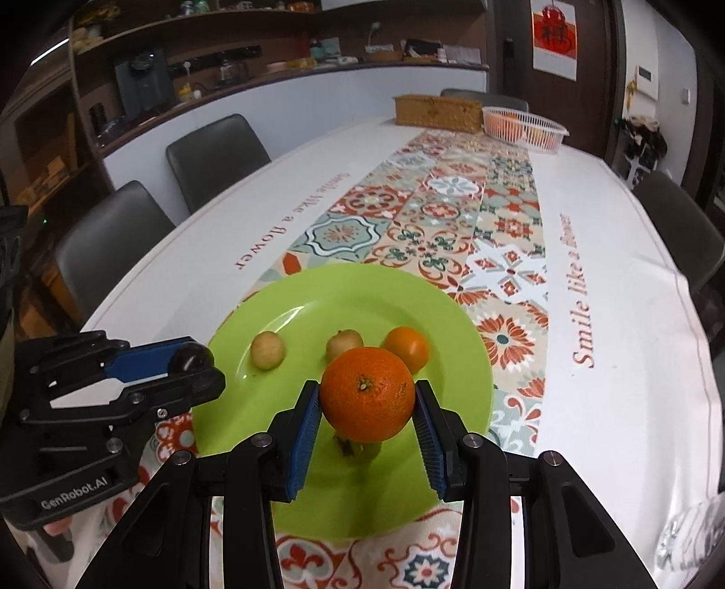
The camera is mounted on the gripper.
### Estimate the camera's range to point x=244, y=318. Measure in cm. Number only.
22.3

### How far from the camera would you say point x=399, y=290 is (cm)? Number only.
22.7

### what is distance of point x=601, y=291 to the camera
Measure in cm. Number only.
22.7

### What distance separates point x=555, y=481 from the camera (cm)? Number only.
5.3

